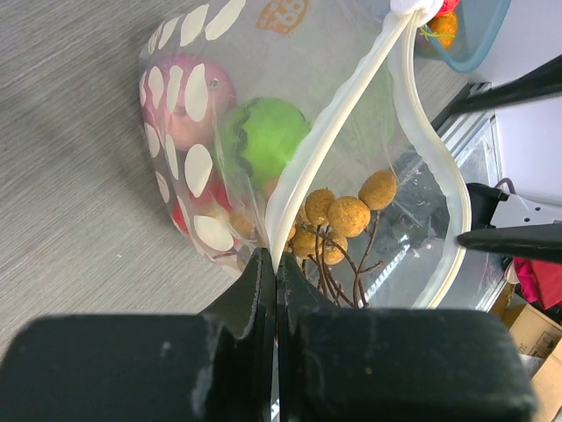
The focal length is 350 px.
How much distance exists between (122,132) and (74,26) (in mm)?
84

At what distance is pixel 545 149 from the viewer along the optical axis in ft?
2.206

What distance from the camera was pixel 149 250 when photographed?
0.334m

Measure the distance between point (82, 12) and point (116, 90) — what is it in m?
0.058

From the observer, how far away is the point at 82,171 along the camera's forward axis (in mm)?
285

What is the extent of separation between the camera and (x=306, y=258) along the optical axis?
0.701ft

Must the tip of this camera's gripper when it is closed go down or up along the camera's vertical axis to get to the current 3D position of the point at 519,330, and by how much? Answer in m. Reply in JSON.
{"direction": "down", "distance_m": 0.395}

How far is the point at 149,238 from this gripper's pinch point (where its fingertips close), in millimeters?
221

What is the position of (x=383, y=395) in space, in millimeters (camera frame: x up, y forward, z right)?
(-16, 30, 9)

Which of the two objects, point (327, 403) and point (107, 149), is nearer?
point (327, 403)

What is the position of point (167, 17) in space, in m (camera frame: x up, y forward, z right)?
(0.171, 0.298, -0.100)

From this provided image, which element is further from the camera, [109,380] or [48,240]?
[48,240]

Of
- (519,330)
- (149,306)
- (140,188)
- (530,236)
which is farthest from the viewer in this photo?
(519,330)

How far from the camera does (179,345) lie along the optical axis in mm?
32

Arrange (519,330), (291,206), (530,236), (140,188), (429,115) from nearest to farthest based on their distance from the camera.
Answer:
(291,206) < (530,236) < (140,188) < (429,115) < (519,330)

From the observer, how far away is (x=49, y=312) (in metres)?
0.294

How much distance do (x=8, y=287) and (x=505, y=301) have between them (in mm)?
1520

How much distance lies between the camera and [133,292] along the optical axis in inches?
13.16

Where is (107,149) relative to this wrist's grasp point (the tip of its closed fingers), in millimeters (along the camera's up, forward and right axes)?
(72, 144, -146)

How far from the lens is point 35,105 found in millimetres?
257

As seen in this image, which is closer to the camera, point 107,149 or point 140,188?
point 107,149

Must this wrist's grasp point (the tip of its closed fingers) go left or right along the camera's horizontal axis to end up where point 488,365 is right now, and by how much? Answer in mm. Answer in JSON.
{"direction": "right", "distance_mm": 22}

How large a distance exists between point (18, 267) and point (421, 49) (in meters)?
0.536

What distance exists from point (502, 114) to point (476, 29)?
266 mm

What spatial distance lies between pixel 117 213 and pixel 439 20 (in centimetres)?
47.6

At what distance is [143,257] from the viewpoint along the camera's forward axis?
0.332 meters

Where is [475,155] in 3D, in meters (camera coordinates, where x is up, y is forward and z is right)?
(0.116, 0.685, 0.388)
